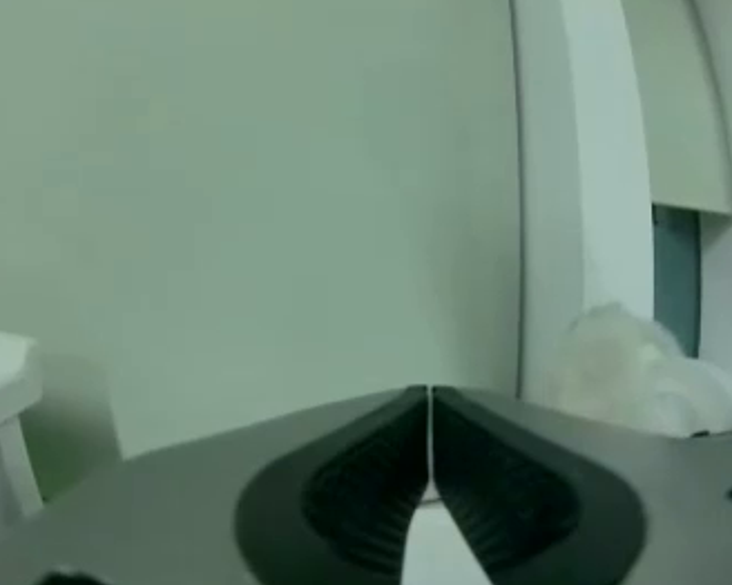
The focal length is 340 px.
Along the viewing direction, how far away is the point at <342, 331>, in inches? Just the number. 23.8
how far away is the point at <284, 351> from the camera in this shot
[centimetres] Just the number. 59.6
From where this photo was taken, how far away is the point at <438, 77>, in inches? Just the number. 21.8
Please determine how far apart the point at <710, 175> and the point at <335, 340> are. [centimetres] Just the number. 107.7
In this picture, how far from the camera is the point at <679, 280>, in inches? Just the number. 33.3
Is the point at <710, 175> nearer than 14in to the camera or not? No.
